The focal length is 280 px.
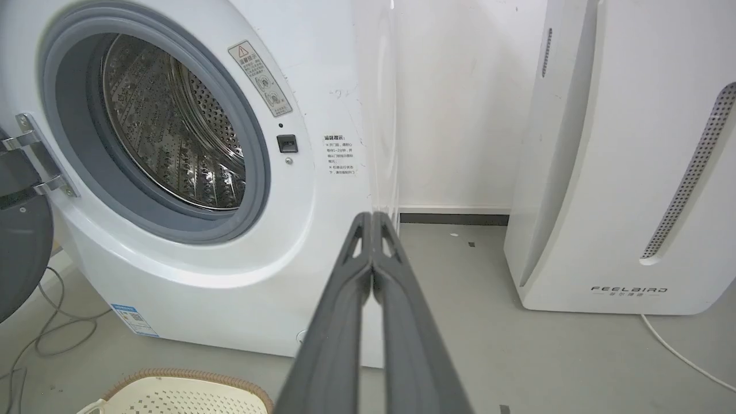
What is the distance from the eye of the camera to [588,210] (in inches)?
18.39

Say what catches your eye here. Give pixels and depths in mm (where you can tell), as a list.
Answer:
- white cable [679, 353]
- washing machine [321, 87]: 279 mm

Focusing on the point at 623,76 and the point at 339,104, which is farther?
the point at 623,76

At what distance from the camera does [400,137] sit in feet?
2.67

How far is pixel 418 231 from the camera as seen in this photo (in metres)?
0.94

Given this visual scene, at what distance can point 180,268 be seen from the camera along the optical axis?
20.04 inches

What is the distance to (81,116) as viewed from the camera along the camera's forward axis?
0.41 meters

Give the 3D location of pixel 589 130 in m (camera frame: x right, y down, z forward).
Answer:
(0.332, -0.112, 0.408)

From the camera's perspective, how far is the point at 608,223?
47.3 cm

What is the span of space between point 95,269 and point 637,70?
0.95 meters

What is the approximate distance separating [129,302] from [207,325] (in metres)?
0.18

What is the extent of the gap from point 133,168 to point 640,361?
1.04 metres

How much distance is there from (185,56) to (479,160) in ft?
2.40

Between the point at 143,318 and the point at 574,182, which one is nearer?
the point at 574,182

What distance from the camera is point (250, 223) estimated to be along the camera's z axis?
1.383 ft

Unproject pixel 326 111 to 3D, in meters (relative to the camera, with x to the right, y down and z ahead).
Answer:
(-0.040, -0.097, 0.292)

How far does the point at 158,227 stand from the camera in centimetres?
46.5

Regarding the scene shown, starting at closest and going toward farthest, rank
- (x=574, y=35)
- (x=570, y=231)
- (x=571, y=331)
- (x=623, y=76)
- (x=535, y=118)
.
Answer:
(x=623, y=76), (x=574, y=35), (x=570, y=231), (x=535, y=118), (x=571, y=331)
